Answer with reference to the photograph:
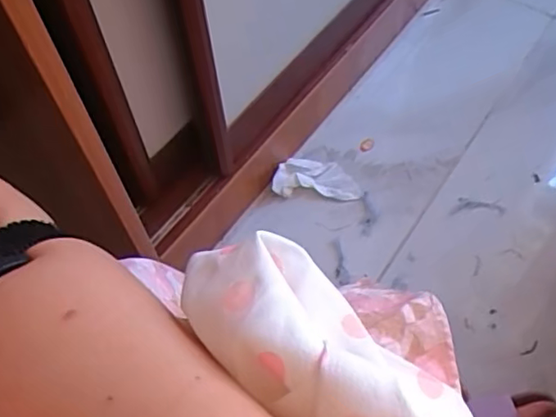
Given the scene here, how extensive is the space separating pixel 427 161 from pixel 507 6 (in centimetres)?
36.0

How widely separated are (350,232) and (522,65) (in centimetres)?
38.8

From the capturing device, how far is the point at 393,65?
0.899 metres

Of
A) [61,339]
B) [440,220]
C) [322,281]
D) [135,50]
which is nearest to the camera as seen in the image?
[61,339]

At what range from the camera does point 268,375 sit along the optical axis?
0.689 feet

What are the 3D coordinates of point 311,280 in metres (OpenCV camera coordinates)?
(0.015, 0.030, 0.253)

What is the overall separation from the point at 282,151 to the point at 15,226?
0.550 meters

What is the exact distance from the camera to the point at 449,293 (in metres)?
0.700

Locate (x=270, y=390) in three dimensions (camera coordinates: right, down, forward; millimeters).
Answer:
(-2, 63, 210)

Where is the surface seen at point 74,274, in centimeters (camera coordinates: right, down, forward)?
(-7.9, 2.6, 23.9)

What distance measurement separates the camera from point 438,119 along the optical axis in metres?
0.840

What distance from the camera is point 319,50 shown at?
2.486 feet

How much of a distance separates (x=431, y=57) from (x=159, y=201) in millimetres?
475

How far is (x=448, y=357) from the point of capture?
264mm

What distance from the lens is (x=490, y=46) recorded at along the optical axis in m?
0.899

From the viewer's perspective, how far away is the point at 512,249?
0.731m

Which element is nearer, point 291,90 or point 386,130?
point 291,90

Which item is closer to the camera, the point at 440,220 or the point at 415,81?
the point at 440,220

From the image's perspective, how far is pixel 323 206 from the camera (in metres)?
0.788

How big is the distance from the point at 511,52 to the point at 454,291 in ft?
1.364

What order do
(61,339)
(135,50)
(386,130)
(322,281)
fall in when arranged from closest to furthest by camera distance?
(61,339)
(322,281)
(135,50)
(386,130)

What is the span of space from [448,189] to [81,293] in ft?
2.065

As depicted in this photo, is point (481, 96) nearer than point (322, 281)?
No
